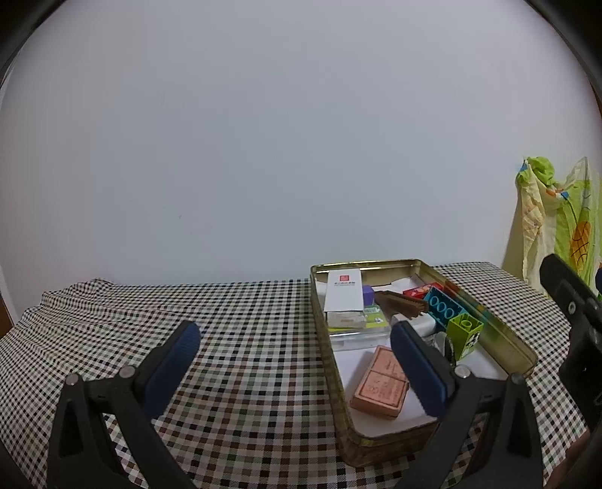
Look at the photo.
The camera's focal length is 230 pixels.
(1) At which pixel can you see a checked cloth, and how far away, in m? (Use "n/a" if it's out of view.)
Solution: <244, 339>, 0.25 m
